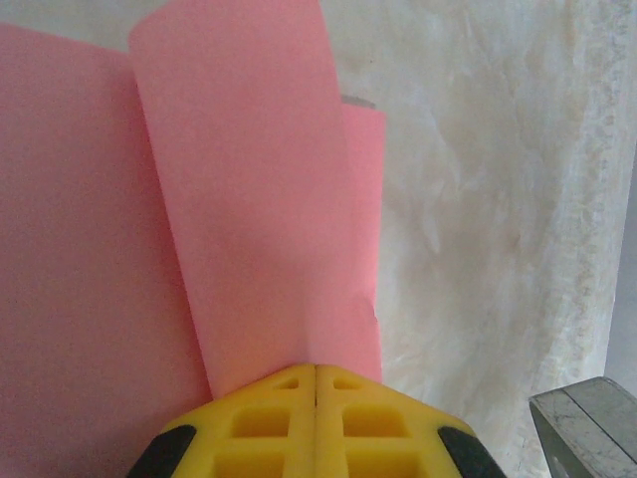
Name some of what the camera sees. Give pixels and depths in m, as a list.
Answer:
- grey metal block (588,429): 0.097 m
- paper plane (249,199): 0.072 m

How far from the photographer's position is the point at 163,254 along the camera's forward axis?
6.7 cm

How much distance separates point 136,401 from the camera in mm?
67

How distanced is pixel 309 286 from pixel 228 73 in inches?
1.78

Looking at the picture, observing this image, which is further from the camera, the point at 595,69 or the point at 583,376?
the point at 583,376

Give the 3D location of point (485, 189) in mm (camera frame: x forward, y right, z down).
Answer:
(162, 72, -22)

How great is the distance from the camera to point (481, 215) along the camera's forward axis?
161 mm

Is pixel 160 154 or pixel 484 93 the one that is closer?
pixel 160 154

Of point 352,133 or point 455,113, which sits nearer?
point 352,133

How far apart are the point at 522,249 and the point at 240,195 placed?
181 mm

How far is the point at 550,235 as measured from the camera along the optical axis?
0.787 feet

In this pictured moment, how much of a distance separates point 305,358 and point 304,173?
0.135ft

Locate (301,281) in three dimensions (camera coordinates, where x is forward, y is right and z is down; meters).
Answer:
(0.084, -0.002, 0.008)

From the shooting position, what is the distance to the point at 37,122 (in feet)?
0.172

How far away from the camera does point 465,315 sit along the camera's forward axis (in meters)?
0.162

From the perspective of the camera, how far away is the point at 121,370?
64 mm

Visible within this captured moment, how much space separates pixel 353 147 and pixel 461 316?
0.317ft

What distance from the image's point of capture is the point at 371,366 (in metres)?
0.110
